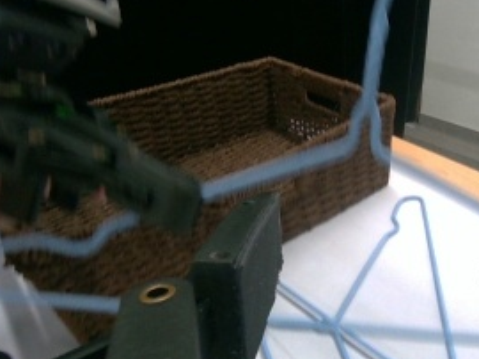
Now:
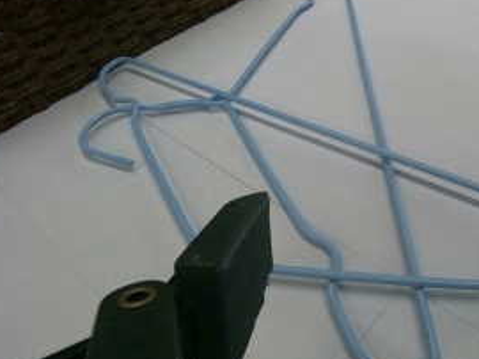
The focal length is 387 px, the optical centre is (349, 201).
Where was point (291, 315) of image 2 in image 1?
out of view
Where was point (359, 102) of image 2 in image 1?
[440, 347]
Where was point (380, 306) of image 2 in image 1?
out of view
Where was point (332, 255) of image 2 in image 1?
out of view
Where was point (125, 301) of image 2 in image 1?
on the gripper
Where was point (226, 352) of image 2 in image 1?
on the gripper
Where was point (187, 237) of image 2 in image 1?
out of view
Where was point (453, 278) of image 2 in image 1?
out of view
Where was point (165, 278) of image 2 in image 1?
out of view
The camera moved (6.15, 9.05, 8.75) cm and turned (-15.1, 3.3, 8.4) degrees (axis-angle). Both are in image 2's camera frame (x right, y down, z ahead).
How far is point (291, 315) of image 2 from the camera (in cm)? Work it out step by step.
Same point in image 1: out of view, so can't triangulate
Estimated depth: about 17.3 cm
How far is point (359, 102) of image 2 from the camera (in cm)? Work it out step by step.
Same point in image 1: (440, 347)
Lens distortion: small
Corrected for the turn = (440, 347) rotated by (15.1, -3.3, -8.4) degrees = (424, 226)
Disparity in y = 226 - 102 = 124 px
Pixels from centre = 226 - 201 = 25 px
Depth = (focal length * move down - pixels from centre * move ahead) / disparity = (387 * 9.05 - 25 * 8.75) / 124 = (3502.35 - 218.75) / 124 = 3283.6 / 124 = 26.5 cm
